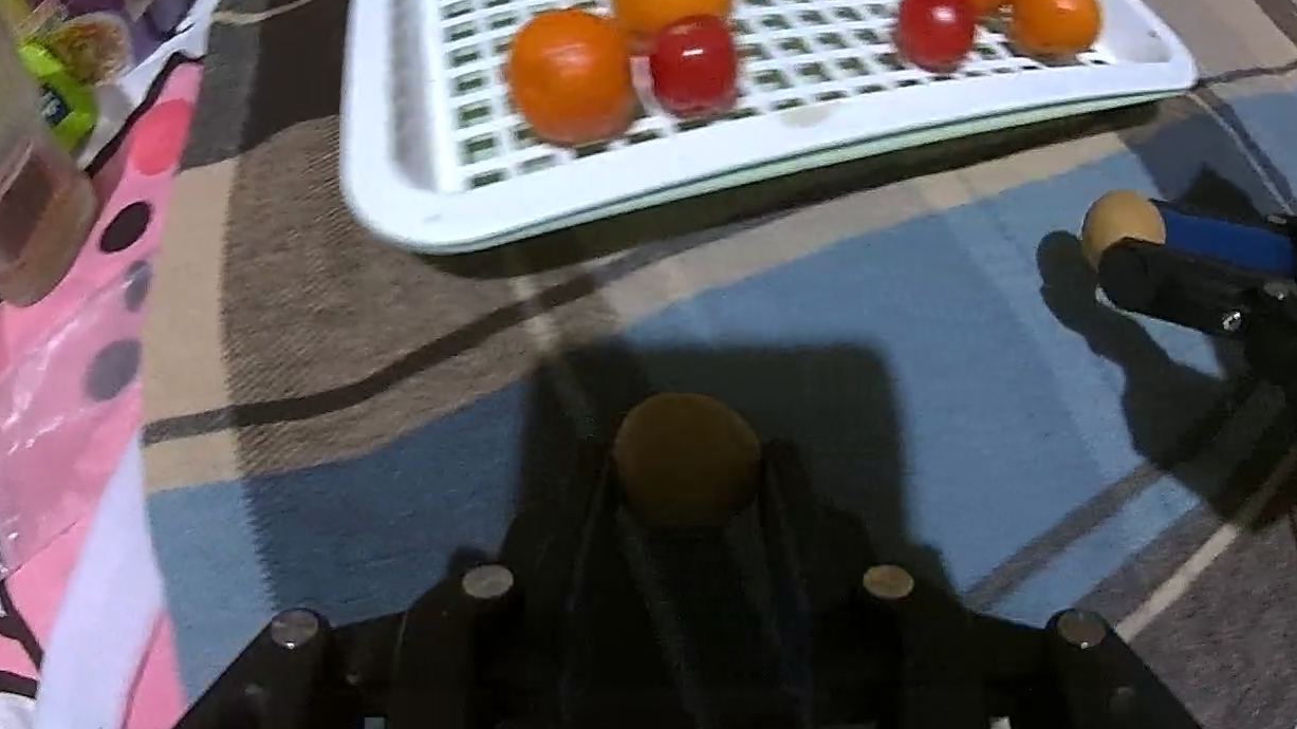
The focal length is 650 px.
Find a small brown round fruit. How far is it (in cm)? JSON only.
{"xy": [688, 446], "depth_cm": 10.9}
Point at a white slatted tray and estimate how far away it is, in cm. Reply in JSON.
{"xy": [376, 39], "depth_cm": 17.6}
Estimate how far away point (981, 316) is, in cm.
17.4
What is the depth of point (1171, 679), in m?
0.115
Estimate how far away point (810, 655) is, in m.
0.070
